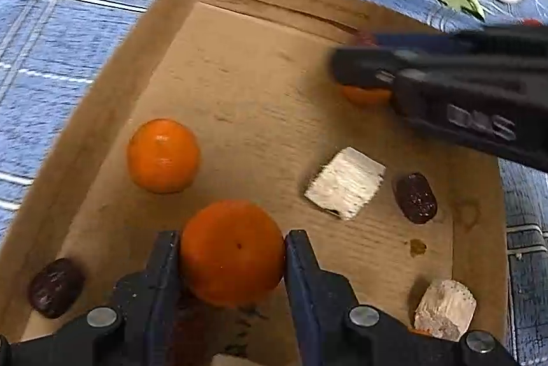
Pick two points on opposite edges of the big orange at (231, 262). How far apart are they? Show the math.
True span ≈ 3.3 cm
Edge pixels: (231, 200), (231, 307)
Apparent span = 307 - 200 = 107 px
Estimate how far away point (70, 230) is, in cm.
16.4
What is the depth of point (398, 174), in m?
0.21
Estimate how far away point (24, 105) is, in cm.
19.8
